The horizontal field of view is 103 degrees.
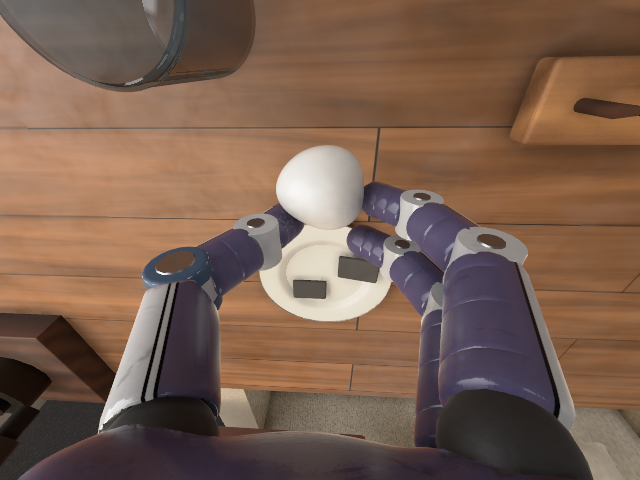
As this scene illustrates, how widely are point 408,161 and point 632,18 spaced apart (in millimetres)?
172

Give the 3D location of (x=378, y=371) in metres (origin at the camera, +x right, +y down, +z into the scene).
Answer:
(0.108, 0.243, 0.469)

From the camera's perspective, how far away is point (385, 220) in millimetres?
111

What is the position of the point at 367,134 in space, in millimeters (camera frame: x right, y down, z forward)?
(44, -98, 235)

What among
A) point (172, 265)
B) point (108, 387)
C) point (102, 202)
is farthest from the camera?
point (108, 387)

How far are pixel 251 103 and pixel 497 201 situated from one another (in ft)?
0.863

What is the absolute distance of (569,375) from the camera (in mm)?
442

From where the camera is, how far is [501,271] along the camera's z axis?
0.198 feet

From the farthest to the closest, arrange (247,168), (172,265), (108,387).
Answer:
(108,387) > (247,168) > (172,265)

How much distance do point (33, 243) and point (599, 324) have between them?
79.0 cm

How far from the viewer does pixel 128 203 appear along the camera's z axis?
292 mm

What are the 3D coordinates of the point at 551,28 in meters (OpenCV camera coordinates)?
(0.170, -0.155, 0.186)

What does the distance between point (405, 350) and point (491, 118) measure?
0.357 m

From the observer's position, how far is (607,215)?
267 millimetres

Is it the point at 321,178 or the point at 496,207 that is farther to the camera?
the point at 496,207

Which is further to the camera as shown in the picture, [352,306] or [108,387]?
[108,387]

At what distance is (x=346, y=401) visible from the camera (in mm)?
1276

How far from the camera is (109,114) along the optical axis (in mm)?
238

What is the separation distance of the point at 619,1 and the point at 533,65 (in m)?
0.055

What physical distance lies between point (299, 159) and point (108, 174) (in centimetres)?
28.1

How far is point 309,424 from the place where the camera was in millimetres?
1197

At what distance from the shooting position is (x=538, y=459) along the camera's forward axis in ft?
0.105

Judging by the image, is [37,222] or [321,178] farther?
[37,222]
